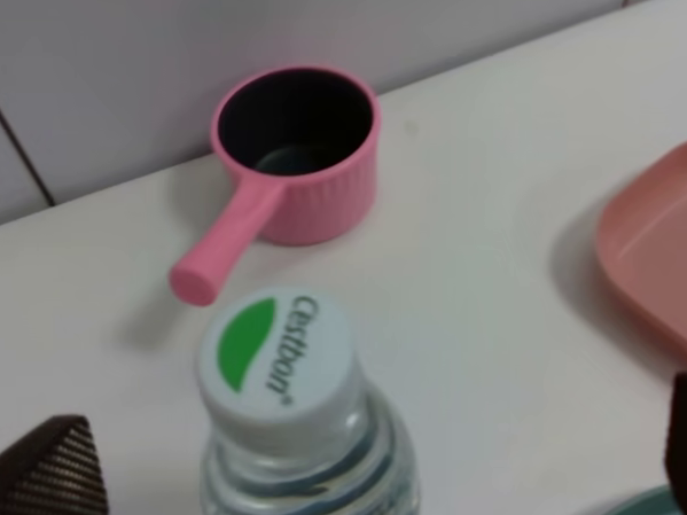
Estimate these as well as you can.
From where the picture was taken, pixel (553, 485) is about three hundred twelve millimetres away.
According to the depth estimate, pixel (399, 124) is four hundred eighty-one millimetres from the camera.
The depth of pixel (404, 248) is four hundred seven millimetres.
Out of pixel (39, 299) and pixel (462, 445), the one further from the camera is pixel (39, 299).
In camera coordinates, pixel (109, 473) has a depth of three hundred twenty-eight millimetres.
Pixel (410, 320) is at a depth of three hundred seventy-three millimetres.
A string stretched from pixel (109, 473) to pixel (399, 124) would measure two hundred eighty-seven millimetres.
